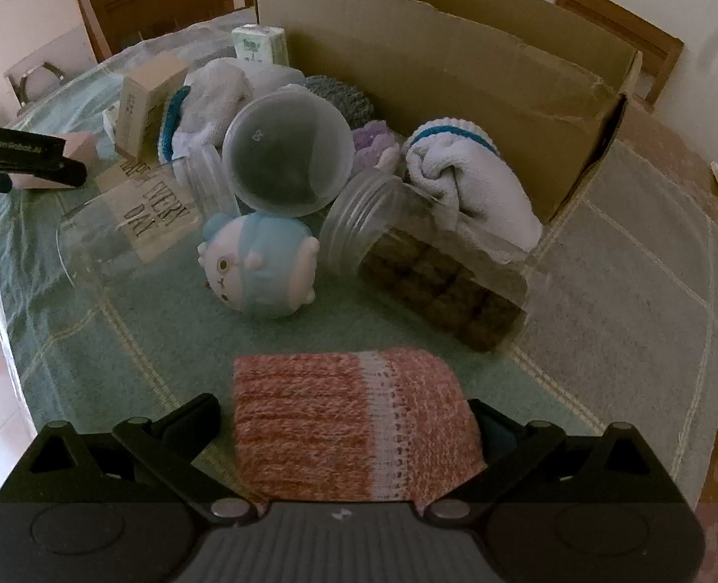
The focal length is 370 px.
the open cardboard box seen at (454, 96) or the spot at pixel (226, 369) farther away - the open cardboard box seen at (454, 96)
depth to the spot at pixel (617, 274) - 8.0 in
Euclidean distance the spot at pixel (226, 369) to the open cardboard box seen at (454, 96) - 8.0 in
the spot at pixel (34, 266) depth from viewpoint - 7.1 in
depth at the spot at pixel (570, 250) - 8.3 in
the spot at pixel (213, 157) distance from lens - 6.4 in
range to the spot at pixel (51, 297) - 6.7 in
range the spot at pixel (617, 274) to the spot at pixel (363, 514) - 9.2 in
